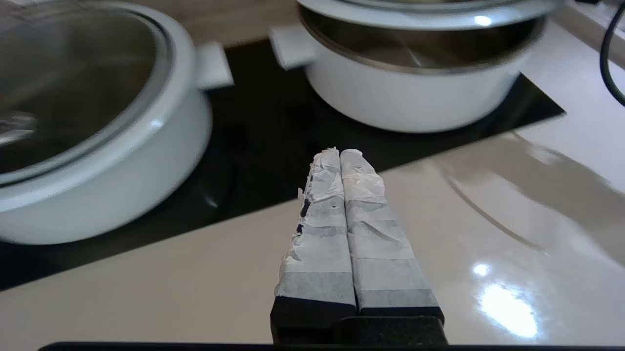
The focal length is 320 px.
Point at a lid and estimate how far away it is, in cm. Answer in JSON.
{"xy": [398, 20], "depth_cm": 31.1}
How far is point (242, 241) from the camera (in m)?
0.370
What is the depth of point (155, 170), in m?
0.358
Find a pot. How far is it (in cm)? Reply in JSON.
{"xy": [411, 81], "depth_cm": 35.8}
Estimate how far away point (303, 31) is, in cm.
41.7
